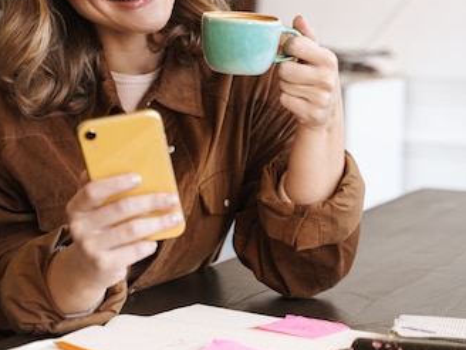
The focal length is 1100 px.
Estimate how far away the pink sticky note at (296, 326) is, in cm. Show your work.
Edge pixels: (255, 327), (348, 329)
Physical size ≈ 11.3 cm
Size in the image = sqrt((348 - 255)^2 + (329 - 327)^2) = 93 px
Depth = focal length * physical size / size in the image = 1100 * 11.3 / 93 = 133.7 cm
